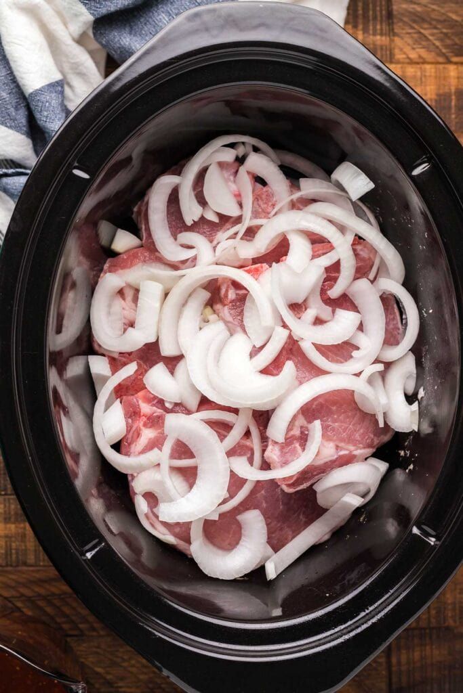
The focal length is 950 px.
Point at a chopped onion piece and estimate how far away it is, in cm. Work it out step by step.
Pixel: (314, 392)
Endpoints: (270, 417), (368, 384)
Apparent size = sqrt((368 - 270)^2 + (417 - 384)^2) = 103 px
True size ≈ 5.6 cm
Distance = focal length * true size / apparent size = 950 * 5.6 / 103 = 51.7 cm
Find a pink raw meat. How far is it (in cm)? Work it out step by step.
Pixel: (228, 524)
Endpoints: (122, 403), (295, 534)
Apparent size = sqrt((295 - 122)^2 + (534 - 403)^2) = 217 px
True size ≈ 12.2 cm
Distance = focal length * true size / apparent size = 950 * 12.2 / 217 = 53.4 cm
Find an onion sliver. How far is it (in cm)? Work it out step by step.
Pixel: (305, 226)
Endpoints: (260, 227), (399, 256)
Apparent size = sqrt((399 - 260)^2 + (256 - 227)^2) = 142 px
True size ≈ 7.9 cm
Distance = focal length * true size / apparent size = 950 * 7.9 / 142 = 52.9 cm
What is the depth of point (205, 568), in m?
0.53
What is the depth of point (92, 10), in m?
0.57
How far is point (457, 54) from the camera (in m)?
0.61
